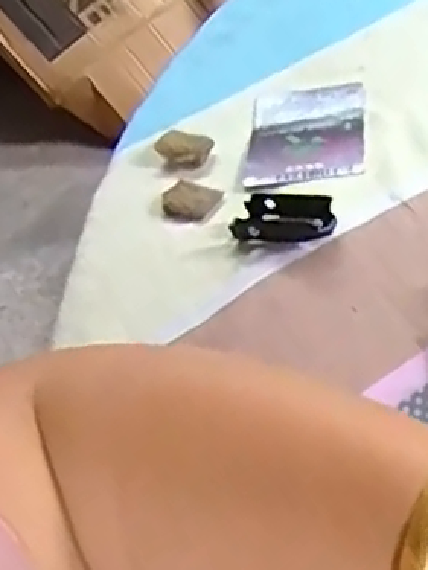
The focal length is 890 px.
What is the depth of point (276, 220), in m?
0.403
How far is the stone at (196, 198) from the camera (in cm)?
43.9
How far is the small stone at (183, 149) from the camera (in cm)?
46.7
